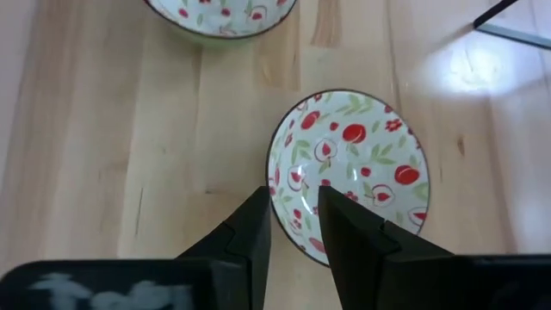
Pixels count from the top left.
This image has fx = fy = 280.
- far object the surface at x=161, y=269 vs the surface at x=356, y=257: The surface at x=356, y=257.
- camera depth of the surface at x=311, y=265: 22.1 cm.
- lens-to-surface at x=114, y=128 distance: 20.6 cm.
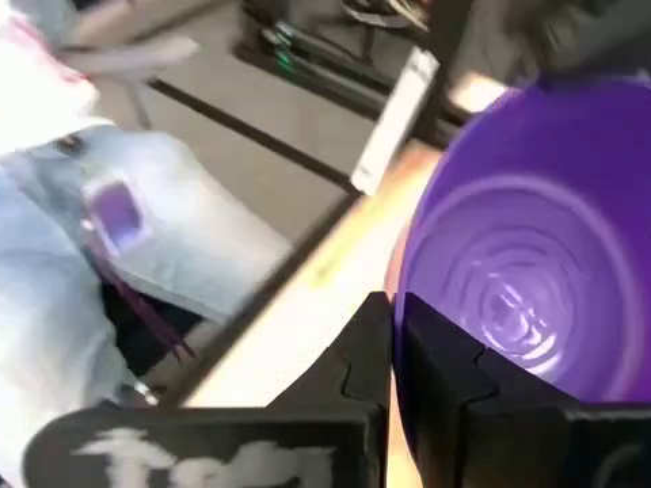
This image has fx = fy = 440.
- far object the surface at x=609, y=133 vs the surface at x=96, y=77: The surface at x=96, y=77.
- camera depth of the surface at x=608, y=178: 13.9 cm.
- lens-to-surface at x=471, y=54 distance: 43.8 cm.
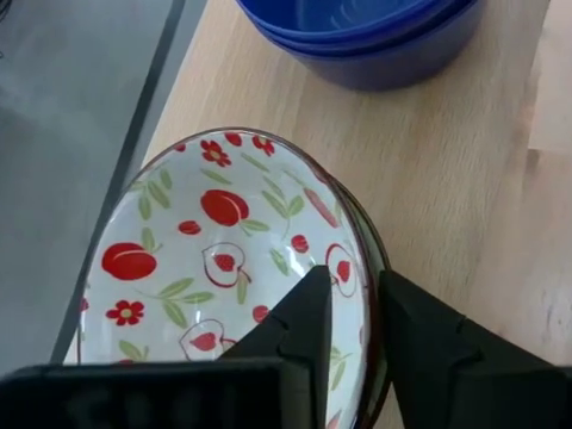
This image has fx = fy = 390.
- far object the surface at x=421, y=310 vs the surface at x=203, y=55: The surface at x=203, y=55.
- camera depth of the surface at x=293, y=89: 21.6 cm.
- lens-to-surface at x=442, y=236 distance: 16.5 cm.
